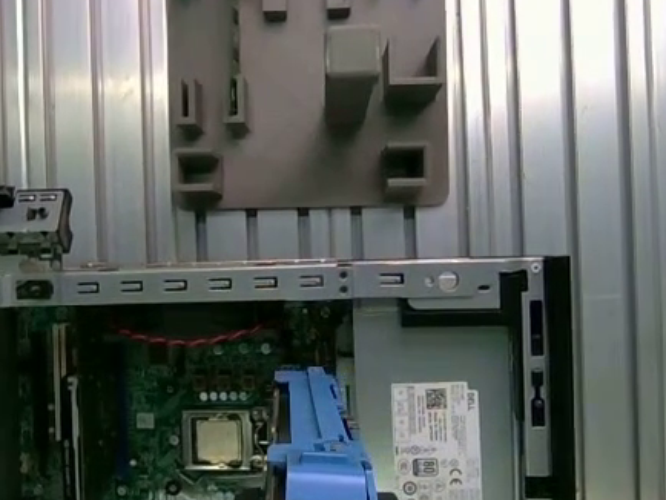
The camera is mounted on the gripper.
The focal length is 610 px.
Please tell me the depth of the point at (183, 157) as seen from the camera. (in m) about 0.420 metres
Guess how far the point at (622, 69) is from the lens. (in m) about 0.468 metres
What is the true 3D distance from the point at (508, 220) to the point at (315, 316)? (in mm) about 161 millimetres
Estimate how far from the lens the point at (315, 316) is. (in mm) about 445 millimetres
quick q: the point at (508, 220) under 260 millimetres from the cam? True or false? false
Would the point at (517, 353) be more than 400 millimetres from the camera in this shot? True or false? false
